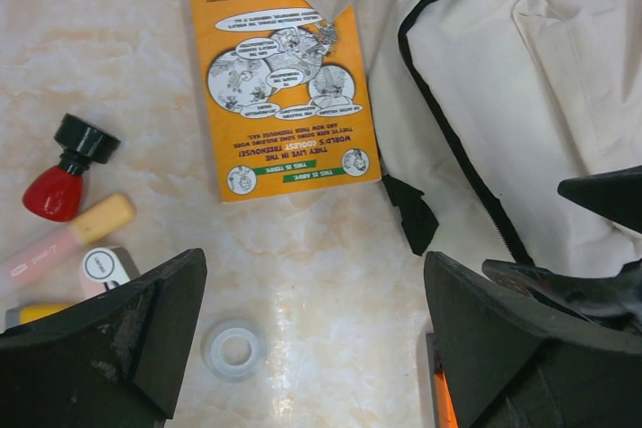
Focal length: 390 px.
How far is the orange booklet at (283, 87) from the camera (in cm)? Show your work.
True size ≈ 12.9 cm
Edge pixels: (204, 100), (364, 75)
Size in pixels = √((364 - 204)² + (100 - 75)²) = 162 px
Distance from the camera = focal length · true size / size in pixels = 390 · 12.9 / 162 = 31.1 cm
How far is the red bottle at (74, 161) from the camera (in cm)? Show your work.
True size ≈ 7.4 cm
Edge pixels: (46, 217), (93, 126)
Size in pixels = √((93 - 46)² + (217 - 126)²) = 102 px
Distance from the camera = focal length · true size / size in pixels = 390 · 7.4 / 102 = 28.3 cm
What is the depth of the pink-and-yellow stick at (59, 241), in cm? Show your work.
True size ≈ 2.4 cm
Edge pixels: (53, 230), (69, 257)
Size in pixels = √((69 - 53)² + (257 - 230)²) = 31 px
Distance from the camera = focal length · true size / size in pixels = 390 · 2.4 / 31 = 30.2 cm
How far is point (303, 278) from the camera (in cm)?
33.1
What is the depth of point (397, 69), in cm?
34.6
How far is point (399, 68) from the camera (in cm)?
34.6
